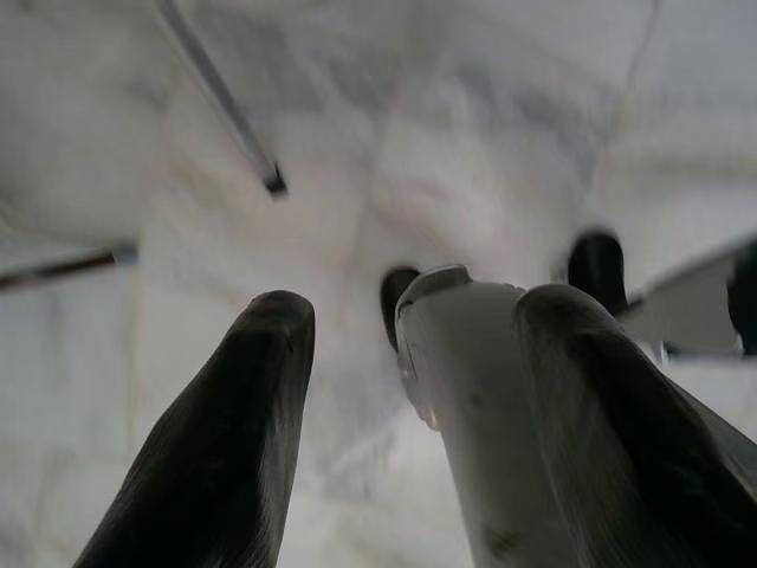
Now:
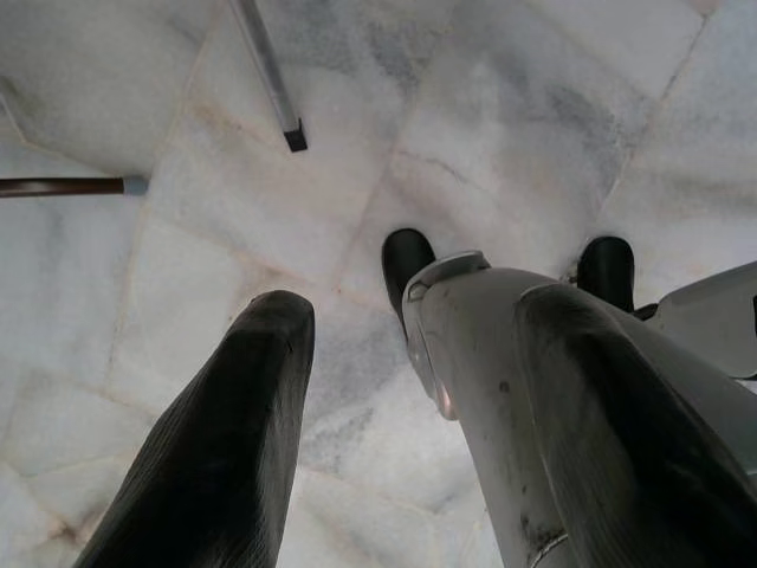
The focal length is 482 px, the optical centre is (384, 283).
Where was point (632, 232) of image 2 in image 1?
[618, 221]
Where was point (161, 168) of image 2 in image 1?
[148, 235]
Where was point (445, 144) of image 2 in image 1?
[422, 166]
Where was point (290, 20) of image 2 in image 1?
[250, 70]
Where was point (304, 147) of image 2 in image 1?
[284, 191]
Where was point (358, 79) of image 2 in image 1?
[327, 116]
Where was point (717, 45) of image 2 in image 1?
[672, 26]
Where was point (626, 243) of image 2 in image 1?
[614, 233]
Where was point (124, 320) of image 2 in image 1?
[136, 387]
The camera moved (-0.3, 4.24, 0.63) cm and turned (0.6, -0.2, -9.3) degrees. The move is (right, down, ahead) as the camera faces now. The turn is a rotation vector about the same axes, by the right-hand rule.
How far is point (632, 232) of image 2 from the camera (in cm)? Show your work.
Match in image 1: (618, 221)
Lens distortion: small
Corrected for the turn = (618, 221) rotated by (-0.6, 0.2, 9.3) degrees = (626, 265)
Shift in y = 265 - 232 = 33 px
Pixels from centre = 265 - 283 = -18 px
Depth = (focal length * move down - pixels from centre * move ahead) / shift = (482 * 4.24 - (-18) * 0.63) / 33 = (2043.68 - (-11.34)) / 33 = 2055.02 / 33 = 62.3 cm
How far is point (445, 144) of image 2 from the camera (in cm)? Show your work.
Match in image 1: (422, 166)
Lens distortion: small
Corrected for the turn = (422, 166) rotated by (-0.6, 0.2, 9.3) degrees = (442, 179)
Shift in y = 179 - 144 = 35 px
Pixels from centre = 179 - 283 = -104 px
Depth = (focal length * move down - pixels from centre * move ahead) / shift = (482 * 4.24 - (-104) * 0.63) / 35 = (2043.68 - (-65.52)) / 35 = 2109.2 / 35 = 60.3 cm
